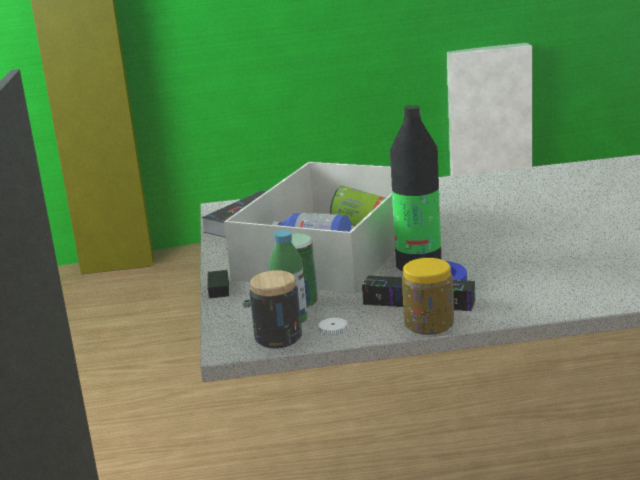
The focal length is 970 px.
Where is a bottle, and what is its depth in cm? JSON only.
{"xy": [415, 191], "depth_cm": 177.2}
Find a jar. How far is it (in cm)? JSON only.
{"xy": [275, 309], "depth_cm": 156.3}
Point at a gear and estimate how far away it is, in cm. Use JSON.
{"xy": [333, 326], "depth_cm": 163.1}
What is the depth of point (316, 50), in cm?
433.2
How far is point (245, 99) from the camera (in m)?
4.33
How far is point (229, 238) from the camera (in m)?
1.84
